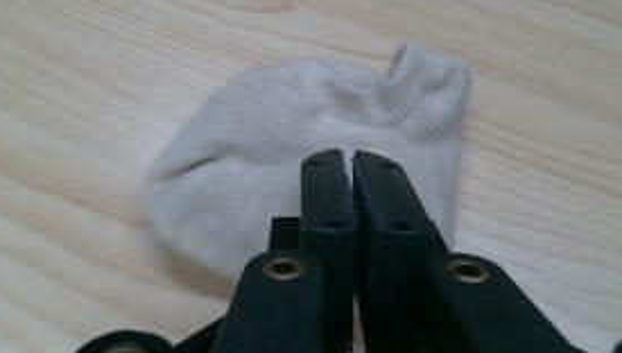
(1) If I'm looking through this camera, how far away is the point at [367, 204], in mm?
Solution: 87 mm.
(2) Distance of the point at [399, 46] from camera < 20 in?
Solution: Yep.
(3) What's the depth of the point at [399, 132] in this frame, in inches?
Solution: 6 in.
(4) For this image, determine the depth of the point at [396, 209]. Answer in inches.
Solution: 3 in.
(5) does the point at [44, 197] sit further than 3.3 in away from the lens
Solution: Yep.
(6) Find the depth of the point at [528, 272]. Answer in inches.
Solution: 6 in.
